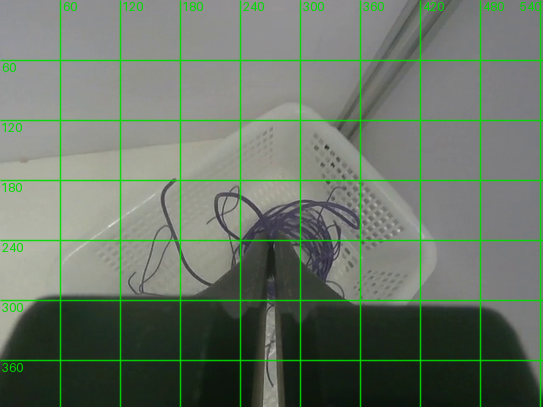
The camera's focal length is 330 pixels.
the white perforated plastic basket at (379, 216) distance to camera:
424mm
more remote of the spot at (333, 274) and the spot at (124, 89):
the spot at (333, 274)
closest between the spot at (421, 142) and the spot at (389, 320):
the spot at (389, 320)
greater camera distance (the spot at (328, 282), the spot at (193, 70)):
the spot at (328, 282)
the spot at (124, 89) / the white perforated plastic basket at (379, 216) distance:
338mm
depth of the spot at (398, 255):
415mm
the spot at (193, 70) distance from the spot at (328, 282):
312mm
